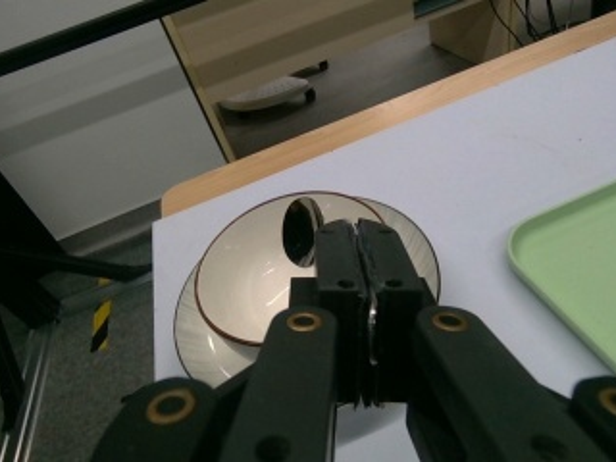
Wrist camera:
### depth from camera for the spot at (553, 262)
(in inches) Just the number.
10.7

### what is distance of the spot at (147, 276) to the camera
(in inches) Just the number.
50.9

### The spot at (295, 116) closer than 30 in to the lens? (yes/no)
No

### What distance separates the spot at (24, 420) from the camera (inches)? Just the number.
39.7

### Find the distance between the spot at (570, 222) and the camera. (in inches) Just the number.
11.4

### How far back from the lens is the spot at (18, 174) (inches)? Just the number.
49.8

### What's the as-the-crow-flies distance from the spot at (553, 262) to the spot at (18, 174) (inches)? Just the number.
57.2

